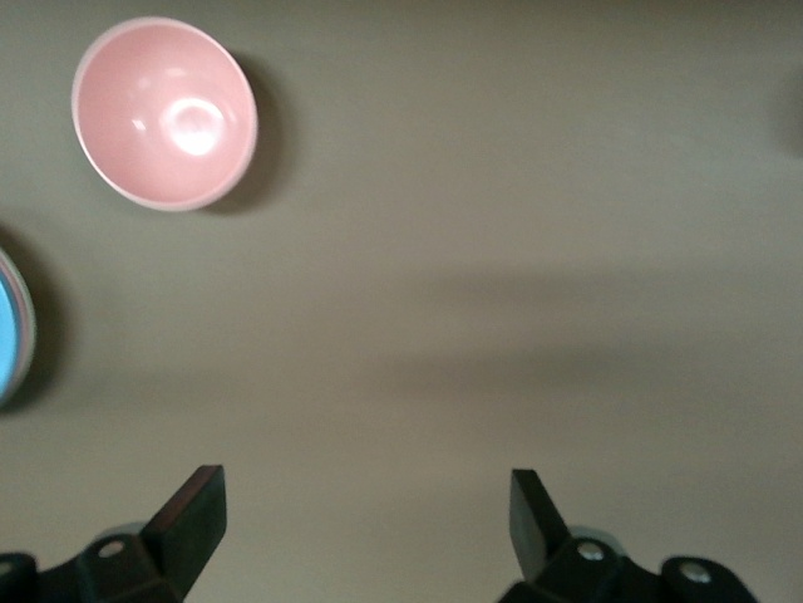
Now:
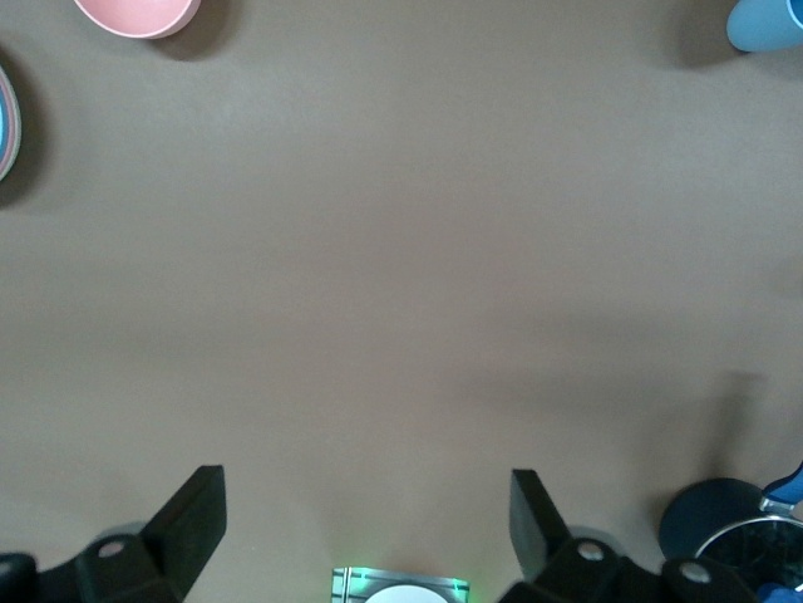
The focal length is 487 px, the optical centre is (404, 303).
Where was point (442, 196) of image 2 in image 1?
[559, 335]
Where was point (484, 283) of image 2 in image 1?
[616, 426]
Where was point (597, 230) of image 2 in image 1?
[743, 349]
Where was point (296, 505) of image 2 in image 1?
out of view
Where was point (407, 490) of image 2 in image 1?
out of view
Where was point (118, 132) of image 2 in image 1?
[156, 307]
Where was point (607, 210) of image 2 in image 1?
[753, 325]
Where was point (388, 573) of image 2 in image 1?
out of view
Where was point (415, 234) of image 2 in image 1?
[531, 382]
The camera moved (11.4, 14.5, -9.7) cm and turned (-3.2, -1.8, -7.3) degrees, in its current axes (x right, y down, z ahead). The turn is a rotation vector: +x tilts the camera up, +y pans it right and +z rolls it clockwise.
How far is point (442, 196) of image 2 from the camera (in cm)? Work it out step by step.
Same point in image 1: (559, 335)
Lens distortion: small
With the camera's turn undone = (559, 335) rotated by (3.2, 1.8, 7.3) degrees = (572, 329)
Disparity in y = 329 - 196 = 133 px
Pixels from centre = 329 - 303 = 26 px
Depth = (focal length · move down - pixels from centre · move ahead) / disparity = (487 · 14.5 - 26 · (-9.7)) / 133 = (7061.5 - (-252.2)) / 133 = 7313.7 / 133 = 55.0 cm
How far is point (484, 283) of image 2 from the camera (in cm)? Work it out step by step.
Same point in image 1: (616, 426)
Lens distortion: small
With the camera's turn undone = (616, 426) rotated by (3.2, 1.8, 7.3) degrees = (616, 426)
Disparity in y = 426 - 283 = 143 px
Pixels from centre = 426 - 303 = 123 px
Depth = (focal length · move down - pixels from centre · move ahead) / disparity = (487 · 14.5 - 123 · (-9.7)) / 143 = (7061.5 - (-1193.1)) / 143 = 8254.6 / 143 = 57.7 cm
